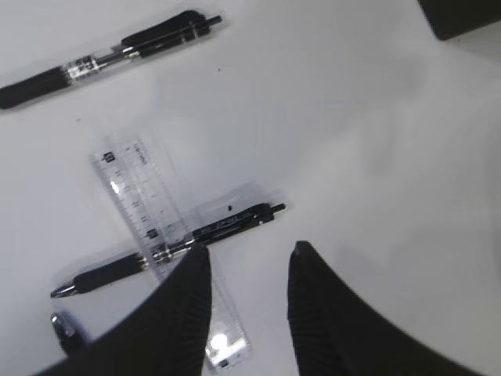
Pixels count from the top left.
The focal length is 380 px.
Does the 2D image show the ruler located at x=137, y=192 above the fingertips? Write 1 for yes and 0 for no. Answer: 1
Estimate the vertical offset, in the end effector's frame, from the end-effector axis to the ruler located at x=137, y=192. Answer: 2.5 centimetres down
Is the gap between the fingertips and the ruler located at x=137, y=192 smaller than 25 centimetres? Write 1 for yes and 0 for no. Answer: 1
